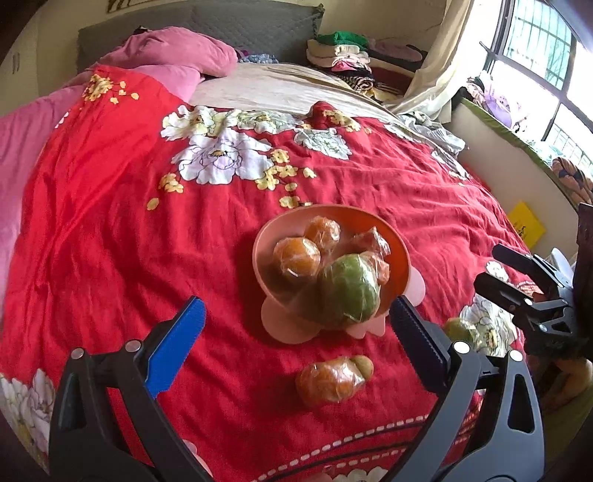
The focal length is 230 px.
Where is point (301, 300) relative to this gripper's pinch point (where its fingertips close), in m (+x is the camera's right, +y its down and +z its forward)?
(0.004, 0.017, 0.052)

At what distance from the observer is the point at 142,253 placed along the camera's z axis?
0.584ft

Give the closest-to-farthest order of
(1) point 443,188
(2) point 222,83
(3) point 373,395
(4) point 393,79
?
(3) point 373,395 < (1) point 443,188 < (2) point 222,83 < (4) point 393,79

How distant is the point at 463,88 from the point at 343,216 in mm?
2013

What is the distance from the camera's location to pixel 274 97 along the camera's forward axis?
621mm

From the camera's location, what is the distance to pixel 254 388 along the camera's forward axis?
0.446 ft

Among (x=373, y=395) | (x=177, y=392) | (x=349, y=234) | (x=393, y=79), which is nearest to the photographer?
(x=177, y=392)

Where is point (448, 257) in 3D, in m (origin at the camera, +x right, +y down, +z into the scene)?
(0.191, 0.026, 0.240)

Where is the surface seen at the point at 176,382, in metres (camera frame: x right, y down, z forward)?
(-0.086, 0.105, 0.123)

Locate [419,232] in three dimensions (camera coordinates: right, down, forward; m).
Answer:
(0.159, -0.006, 0.264)

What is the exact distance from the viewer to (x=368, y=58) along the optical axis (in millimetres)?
1256

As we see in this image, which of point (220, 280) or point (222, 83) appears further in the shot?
point (222, 83)

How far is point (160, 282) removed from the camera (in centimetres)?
16.7

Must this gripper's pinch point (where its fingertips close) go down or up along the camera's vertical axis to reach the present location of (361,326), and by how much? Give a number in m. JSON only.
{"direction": "down", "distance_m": 0.037}

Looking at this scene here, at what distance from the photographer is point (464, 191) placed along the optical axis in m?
0.361

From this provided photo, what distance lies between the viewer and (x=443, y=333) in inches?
2.84

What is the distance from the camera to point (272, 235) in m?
0.217

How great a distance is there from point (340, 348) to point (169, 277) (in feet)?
0.508

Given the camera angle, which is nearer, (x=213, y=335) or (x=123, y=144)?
(x=213, y=335)

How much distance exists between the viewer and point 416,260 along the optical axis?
23.3cm

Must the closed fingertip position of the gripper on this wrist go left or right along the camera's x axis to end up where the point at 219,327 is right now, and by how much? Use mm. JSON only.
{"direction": "left", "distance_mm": 59}

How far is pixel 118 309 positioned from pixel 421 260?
31.2 cm

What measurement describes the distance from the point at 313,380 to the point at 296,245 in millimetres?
106

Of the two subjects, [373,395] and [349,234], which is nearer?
[373,395]

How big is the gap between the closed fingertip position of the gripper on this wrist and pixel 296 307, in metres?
0.049

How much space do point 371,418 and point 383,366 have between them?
0.048 meters

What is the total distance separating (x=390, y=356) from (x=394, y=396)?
0.038 m
